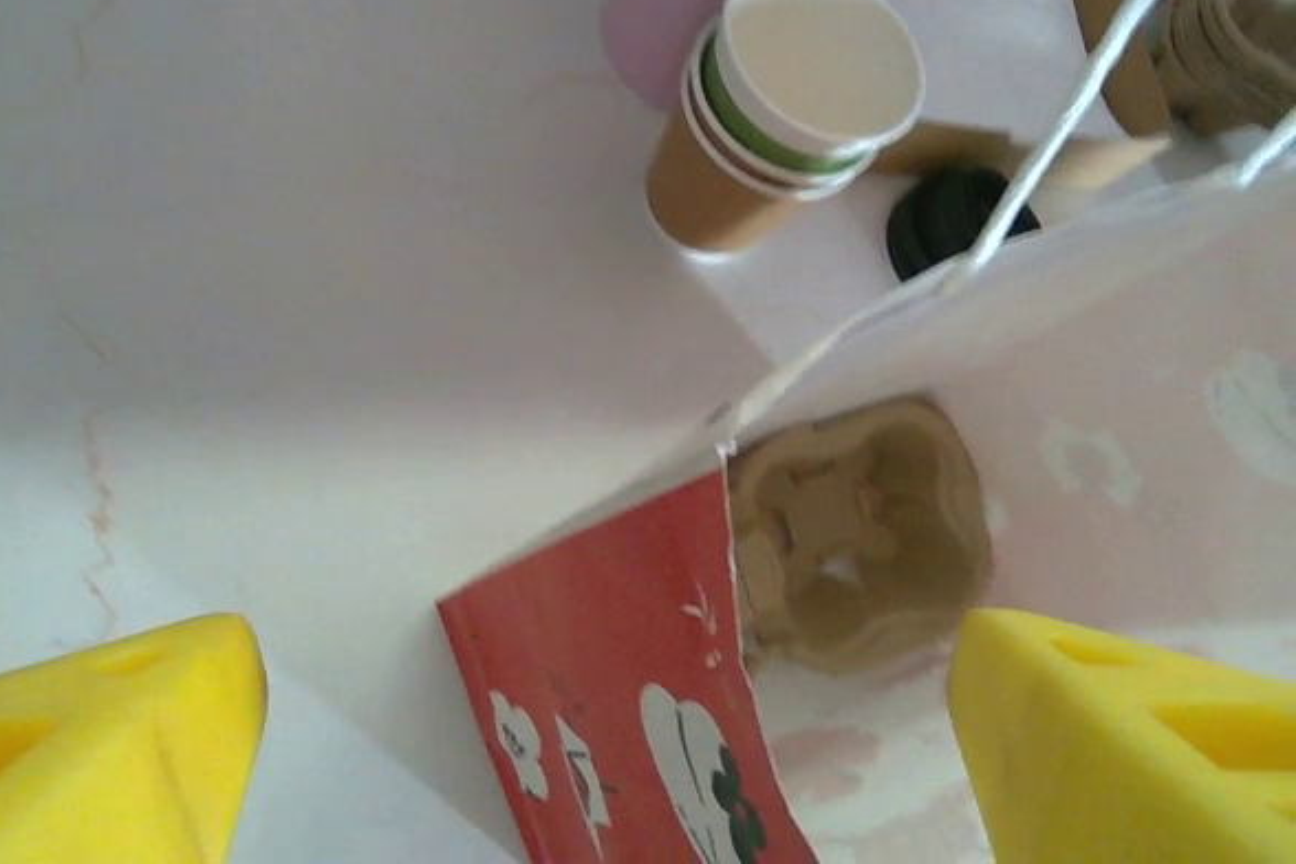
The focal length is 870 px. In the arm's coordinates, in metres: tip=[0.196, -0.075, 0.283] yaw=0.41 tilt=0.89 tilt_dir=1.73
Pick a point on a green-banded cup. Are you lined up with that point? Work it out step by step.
Green-banded cup: pixel (779, 137)
Where the gripper would land if lowered vertically: (400, 692)
Error right in the picture ≈ 0.115 m
Error up in the picture ≈ 0.193 m
Picture right, in the arm's axes = (cos(yaw), sin(yaw)) = (cos(0.41), sin(0.41)) = (0.917, 0.399)
Picture up, in the arm's axes = (-sin(yaw), cos(yaw)) = (-0.399, 0.917)
Move = error right × picture right + error up × picture up = 0.115 × (0.917, 0.399) + 0.193 × (-0.399, 0.917) = (0.028, 0.223) m
Goal = tip + move = (0.196, -0.075) + (0.028, 0.223) = (0.224, 0.148) m
Distance to move = √(0.028² + 0.223²) = 0.225 m
Lined up (within 0.02 m)? 0.225 ≥ 0.02, so no
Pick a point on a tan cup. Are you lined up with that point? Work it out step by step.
Tan cup: pixel (690, 199)
Where the gripper would land if lowered vertically: (400, 692)
Error right in the picture ≈ 0.108 m
Error up in the picture ≈ 0.207 m
Picture right, in the arm's axes = (cos(yaw), sin(yaw)) = (cos(0.41), sin(0.41)) = (0.917, 0.399)
Picture up, in the arm's axes = (-sin(yaw), cos(yaw)) = (-0.399, 0.917)
Move = error right × picture right + error up × picture up = 0.108 × (0.917, 0.399) + 0.207 × (-0.399, 0.917) = (0.016, 0.233) m
Goal = tip + move = (0.196, -0.075) + (0.016, 0.233) = (0.212, 0.158) m
Distance to move = √(0.016² + 0.233²) = 0.234 m
Lined up (within 0.02 m)? 0.234 ≥ 0.02, so no
